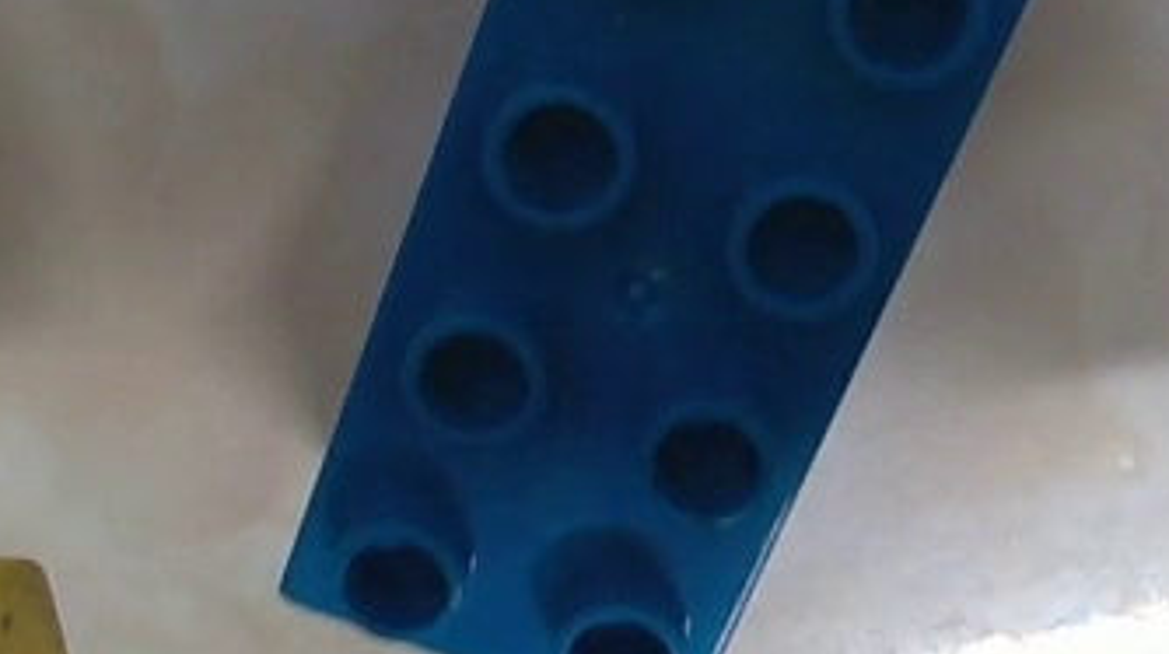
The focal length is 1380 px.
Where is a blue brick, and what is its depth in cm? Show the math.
Pixel: (747, 22)
Endpoints: (431, 166), (867, 339)
Span in the image = √((867 - 431)² + (339 - 166)²) = 469 px
Real span ≈ 3.1 cm
Distance from the camera = focal length · real span / span in the image = 1380 · 3.1 / 469 = 9.1 cm
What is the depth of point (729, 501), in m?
0.09
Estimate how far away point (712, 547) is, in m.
0.10
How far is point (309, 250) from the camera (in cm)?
11.1
